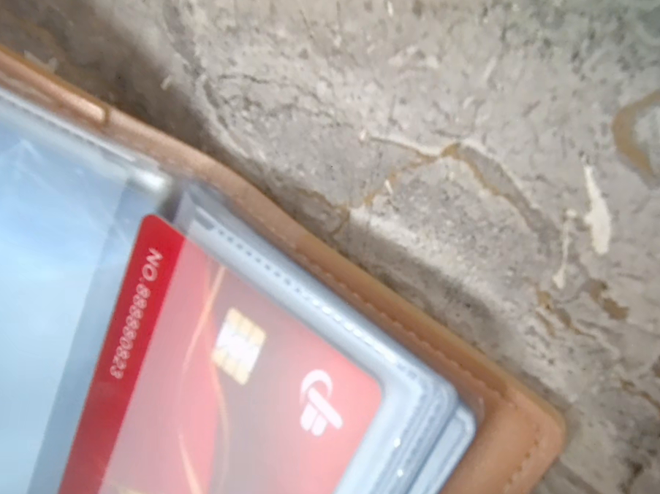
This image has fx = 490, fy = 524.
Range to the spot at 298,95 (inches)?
3.9
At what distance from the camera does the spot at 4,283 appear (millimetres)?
111
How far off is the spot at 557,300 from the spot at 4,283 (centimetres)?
10.6
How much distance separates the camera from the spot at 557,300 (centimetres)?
7.7
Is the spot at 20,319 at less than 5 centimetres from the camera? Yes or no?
no
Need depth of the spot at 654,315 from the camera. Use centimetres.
6.9
